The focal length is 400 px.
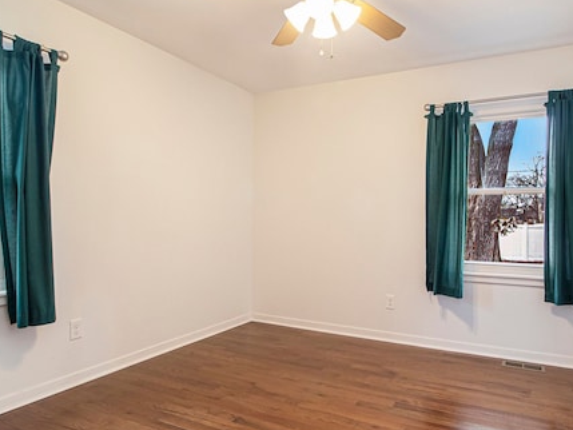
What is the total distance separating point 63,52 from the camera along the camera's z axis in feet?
8.87

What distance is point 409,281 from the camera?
367 cm

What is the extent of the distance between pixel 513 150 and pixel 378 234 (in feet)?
4.57

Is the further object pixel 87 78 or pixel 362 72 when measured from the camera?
pixel 362 72

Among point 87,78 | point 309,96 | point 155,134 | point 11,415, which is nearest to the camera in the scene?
point 11,415

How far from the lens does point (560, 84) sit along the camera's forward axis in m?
3.10

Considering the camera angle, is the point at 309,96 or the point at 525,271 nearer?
the point at 525,271

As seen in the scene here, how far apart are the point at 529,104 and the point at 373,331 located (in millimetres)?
2452

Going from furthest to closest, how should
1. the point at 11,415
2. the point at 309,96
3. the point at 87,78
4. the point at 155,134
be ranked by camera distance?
the point at 309,96, the point at 155,134, the point at 87,78, the point at 11,415

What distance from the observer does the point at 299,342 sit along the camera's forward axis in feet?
12.3

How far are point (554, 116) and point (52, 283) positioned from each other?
12.3 feet

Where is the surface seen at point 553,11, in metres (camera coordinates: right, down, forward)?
(1.79, -1.36, 2.60)

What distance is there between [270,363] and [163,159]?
194 centimetres

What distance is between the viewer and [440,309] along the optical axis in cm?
351

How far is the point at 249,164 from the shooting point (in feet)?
15.0

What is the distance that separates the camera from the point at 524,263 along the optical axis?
10.7ft

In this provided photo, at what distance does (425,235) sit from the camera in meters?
3.58

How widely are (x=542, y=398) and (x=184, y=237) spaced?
121 inches

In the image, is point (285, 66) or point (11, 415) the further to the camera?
point (285, 66)

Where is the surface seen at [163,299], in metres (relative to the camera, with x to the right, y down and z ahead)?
(-1.05, 0.74, 3.50)

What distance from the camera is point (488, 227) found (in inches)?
136

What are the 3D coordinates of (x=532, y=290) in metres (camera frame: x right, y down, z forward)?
(2.04, 0.63, 3.16)

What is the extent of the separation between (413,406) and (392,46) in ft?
8.79
